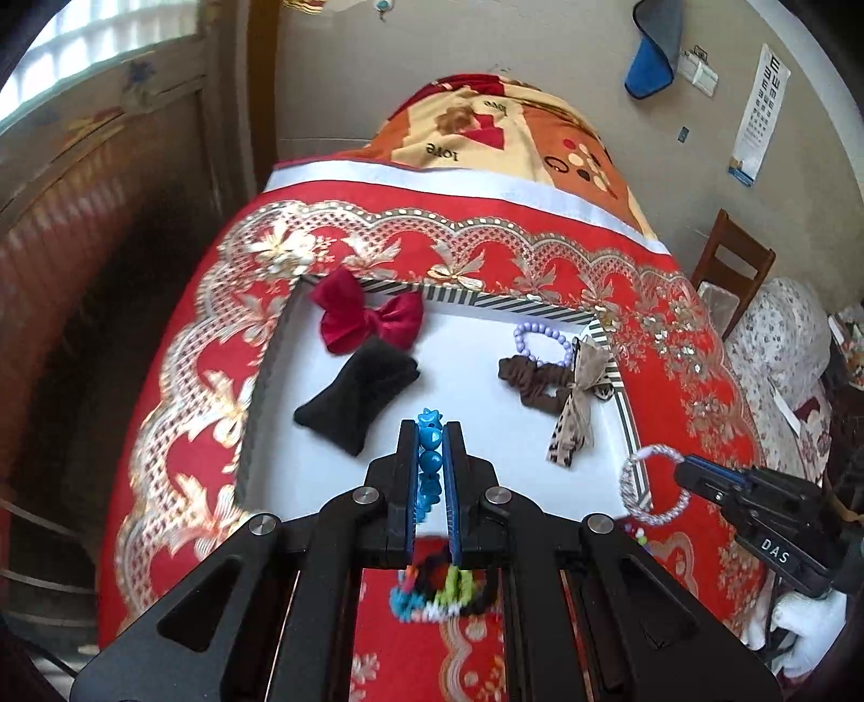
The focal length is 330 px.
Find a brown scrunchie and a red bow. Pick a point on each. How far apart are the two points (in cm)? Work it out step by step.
Brown scrunchie: pixel (520, 371), depth ≈ 29.4 cm
Red bow: pixel (346, 323), depth ≈ 30.0 cm
Difference in the image plane ≈ 16.4 cm
Depth difference = 30.0 - 29.4 = 0.6 cm
Straight-line distance = sqrt(difference in the image plane^2 + depth difference^2) = sqrt(16.4^2 + 0.6^2) = 16.4 cm
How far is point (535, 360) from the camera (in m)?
0.329
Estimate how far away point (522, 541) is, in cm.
5.9
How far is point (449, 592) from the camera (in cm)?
18.4
